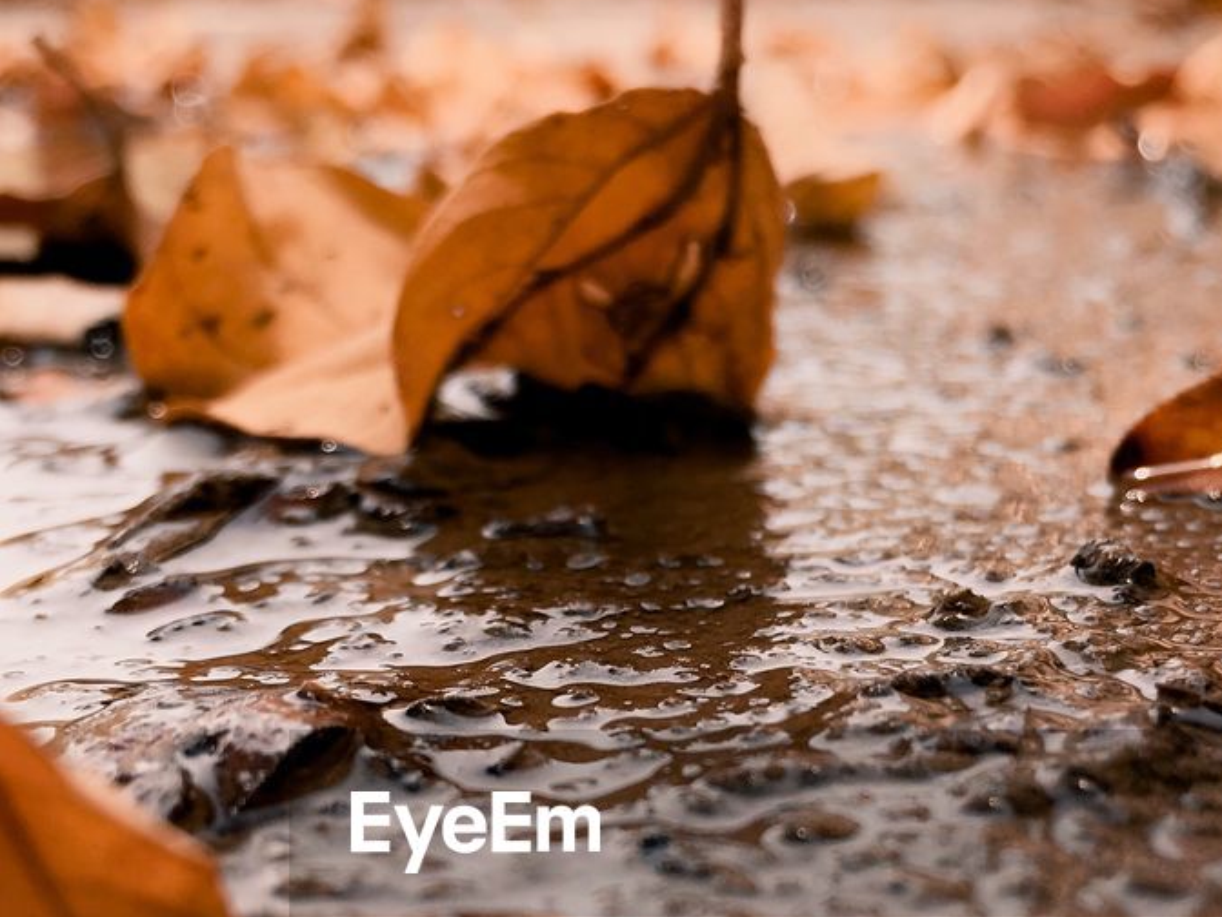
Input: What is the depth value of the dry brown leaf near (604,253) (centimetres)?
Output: 36.9 centimetres.
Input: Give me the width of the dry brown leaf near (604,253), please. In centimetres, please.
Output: 4.9 centimetres.
